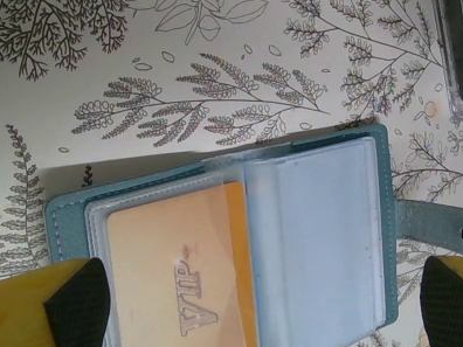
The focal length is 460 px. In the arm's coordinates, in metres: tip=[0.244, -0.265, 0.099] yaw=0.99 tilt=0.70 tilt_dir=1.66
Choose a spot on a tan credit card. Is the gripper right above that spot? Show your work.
Tan credit card: pixel (182, 280)
Where the gripper would land: (145, 209)
Gap right in the image ~ 0.013 m
Gap up in the image ~ -0.029 m
Image right, in the arm's axes = (cos(yaw), sin(yaw)) = (cos(0.99), sin(0.99)) = (0.549, 0.836)
Image up, in the arm's axes = (-sin(yaw), cos(yaw)) = (-0.836, 0.549)
Move = gap right * image right + gap up * image up = 0.013 * (0.549, 0.836) + (-0.029) * (-0.836, 0.549) = (0.031, -0.005) m
Target = tip + move = (0.244, -0.265) + (0.031, -0.005) = (0.275, -0.270) m
Distance to move = sqrt(0.031**2 + (-0.005)**2) = 0.031 m
Lined up (within 0.02 m)? 0.031 >= 0.02, so no
